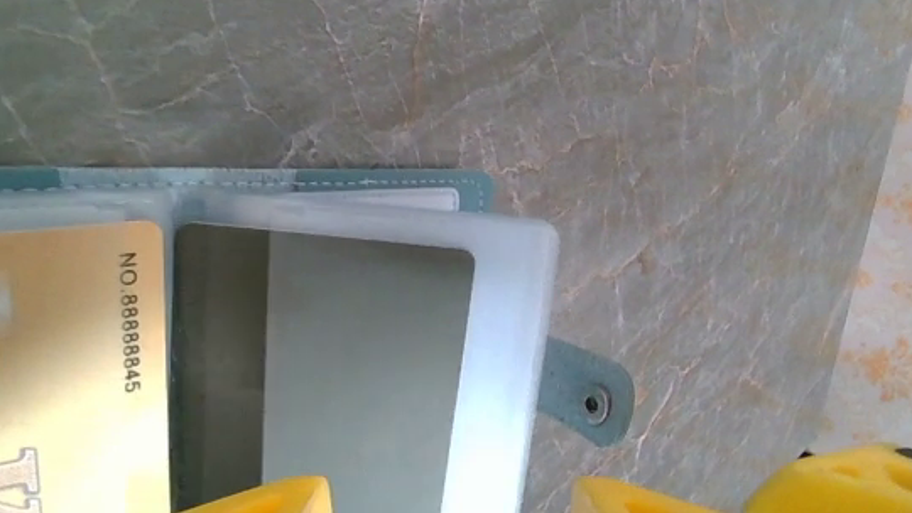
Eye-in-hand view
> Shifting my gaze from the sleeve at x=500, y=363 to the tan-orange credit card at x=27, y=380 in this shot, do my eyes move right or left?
left
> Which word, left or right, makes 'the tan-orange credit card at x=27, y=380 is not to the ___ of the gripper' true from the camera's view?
right
